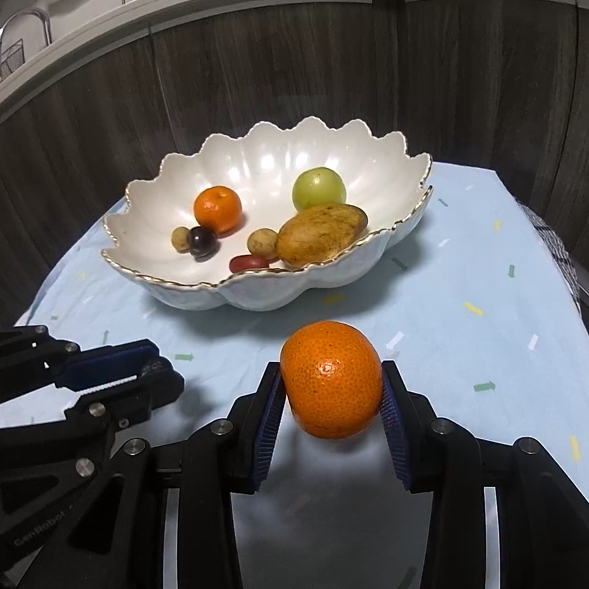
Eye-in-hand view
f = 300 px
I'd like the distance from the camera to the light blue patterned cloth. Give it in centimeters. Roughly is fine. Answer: 18 centimeters.
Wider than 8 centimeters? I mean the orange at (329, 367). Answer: No.
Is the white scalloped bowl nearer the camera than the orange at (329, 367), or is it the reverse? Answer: The orange.
